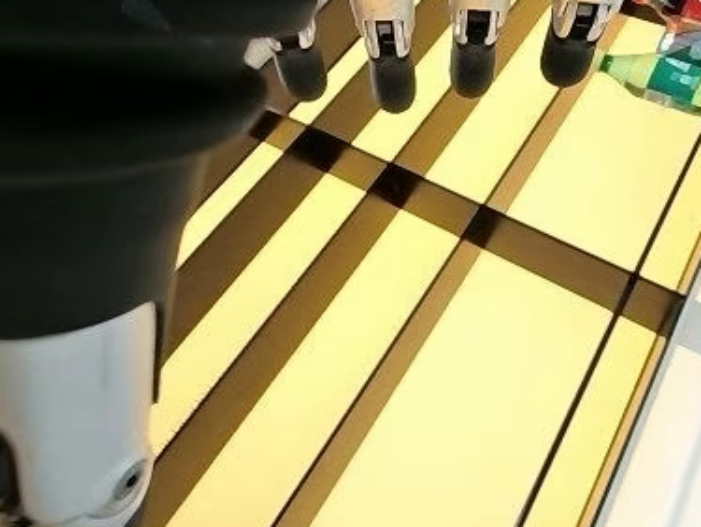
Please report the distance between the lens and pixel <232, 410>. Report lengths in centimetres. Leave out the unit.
71.9
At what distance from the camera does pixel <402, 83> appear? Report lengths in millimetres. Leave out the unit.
184
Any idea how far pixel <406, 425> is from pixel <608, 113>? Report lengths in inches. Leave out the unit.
20.2
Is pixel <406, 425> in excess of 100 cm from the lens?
No.
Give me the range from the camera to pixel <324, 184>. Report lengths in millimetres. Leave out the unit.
853
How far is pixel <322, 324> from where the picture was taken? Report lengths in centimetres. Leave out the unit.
74.8
